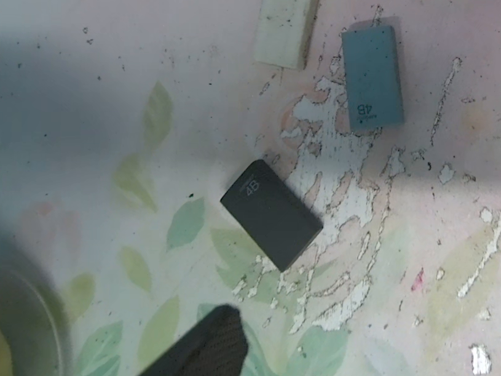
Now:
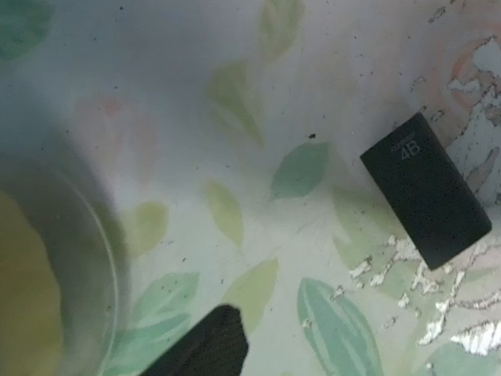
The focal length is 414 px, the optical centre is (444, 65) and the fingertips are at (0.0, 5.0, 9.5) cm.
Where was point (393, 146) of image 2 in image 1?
[240, 187]
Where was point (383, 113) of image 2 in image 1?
[237, 166]
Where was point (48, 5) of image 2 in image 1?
out of view
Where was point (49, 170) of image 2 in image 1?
[2, 268]
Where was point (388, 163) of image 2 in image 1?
[239, 201]
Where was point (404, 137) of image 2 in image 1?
[247, 179]
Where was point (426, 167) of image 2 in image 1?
[267, 198]
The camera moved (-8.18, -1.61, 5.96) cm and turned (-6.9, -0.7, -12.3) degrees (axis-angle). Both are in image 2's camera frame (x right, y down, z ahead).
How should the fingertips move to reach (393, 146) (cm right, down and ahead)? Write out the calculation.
Match in image 1: (240, 187)
Lens distortion: small
Without the rotation = (240, 187) rotated by (6.9, 0.7, 12.3) degrees = (235, 90)
Disparity in x = 235 - 393 = -158 px
Pixels from centre = 235 - 444 = -209 px
Depth = (focal length * move right - pixels from centre * move ahead) / disparity = (414 * (-8.18) - (-209) * 5.96) / (-158) = (-3386.52 - (-1245.64)) / (-158) = -2140.88 / (-158) = 13.5 cm
Right of the camera = (x - centre x) * depth / focal length = (393 - 444) * 13.5 / 414 = -1.7 cm
Down from the camera = (y - centre y) * depth / focal length = (146 - 65) * 13.5 / 414 = 2.6 cm
Offset = (right, down, depth) - fingertips = (-1.7, 2.6, 13.5) - (0.0, 5.0, 9.5) = (-1.7, -2.4, 4.0) cm
Between the fingers? no
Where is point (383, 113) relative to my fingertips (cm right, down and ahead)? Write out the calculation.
Match in image 1: (237, 166)
Lens distortion: small
Without the rotation = (237, 166) rotated by (6.9, 0.7, 12.3) degrees = (235, 70)
Disparity in x = 235 - 383 = -148 px
Pixels from centre = 235 - 444 = -209 px
Depth = (focal length * move right - pixels from centre * move ahead) / disparity = (414 * (-8.18) - (-209) * 5.96) / (-148) = (-3386.52 - (-1245.64)) / (-148) = -2140.88 / (-148) = 14.5 cm
Right of the camera = (x - centre x) * depth / focal length = (383 - 444) * 14.5 / 414 = -2.1 cm
Down from the camera = (y - centre y) * depth / focal length = (113 - 65) * 14.5 / 414 = 1.7 cm
Offset = (right, down, depth) - fingertips = (-2.1, 1.7, 14.5) - (0.0, 5.0, 9.5) = (-2.1, -3.3, 5.0) cm
Between the fingers? no
